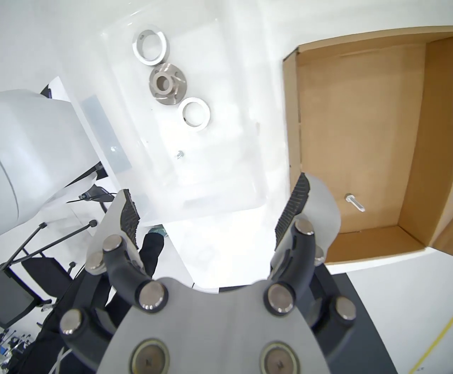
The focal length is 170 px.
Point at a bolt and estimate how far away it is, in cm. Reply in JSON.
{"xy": [355, 204], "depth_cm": 27.3}
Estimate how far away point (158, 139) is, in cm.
29.5
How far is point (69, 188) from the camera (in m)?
0.345
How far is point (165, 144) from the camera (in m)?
0.298
